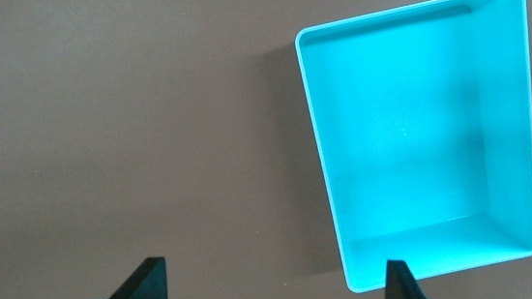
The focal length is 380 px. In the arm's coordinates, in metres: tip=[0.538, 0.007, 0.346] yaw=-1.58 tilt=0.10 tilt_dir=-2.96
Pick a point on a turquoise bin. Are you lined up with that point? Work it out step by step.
Turquoise bin: at (419, 89)
Where the gripper would land: (288, 121)
Offset right in the image ~ 0.175 m
Offset up in the image ~ 0.042 m
Image right, in the arm's axes = (cos(yaw), sin(yaw)) = (cos(-1.58), sin(-1.58)) = (-0.009, -1.000)
Image up, in the arm's axes = (-sin(yaw), cos(yaw)) = (1.000, -0.009)
Move = offset right * image right + offset up * image up = 0.175 * (-0.009, -1.000) + 0.042 * (1.000, -0.009) = (0.040, -0.175) m
Target = tip + move = (0.538, 0.007) + (0.040, -0.175) = (0.578, -0.168) m
Length of the move = sqrt(0.040**2 + (-0.175)**2) = 0.180 m
Lined up (within 0.02 m)? 0.180 >= 0.02, so no
